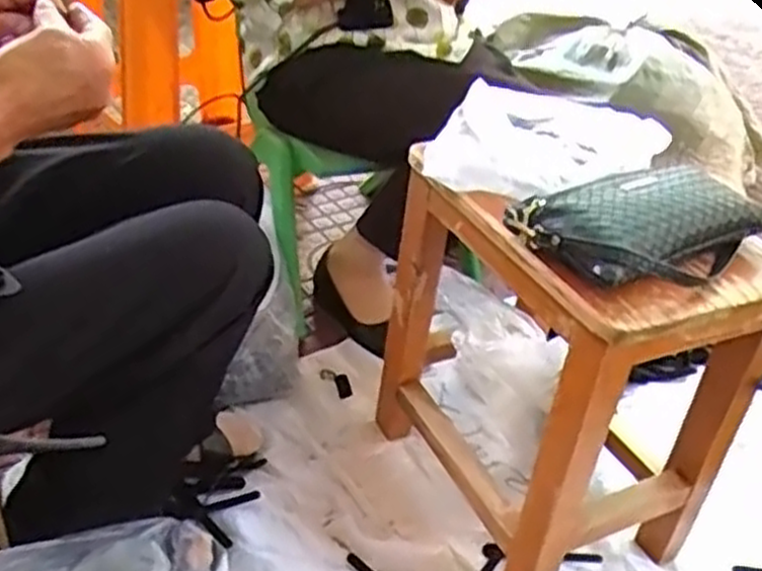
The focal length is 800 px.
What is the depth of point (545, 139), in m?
0.777
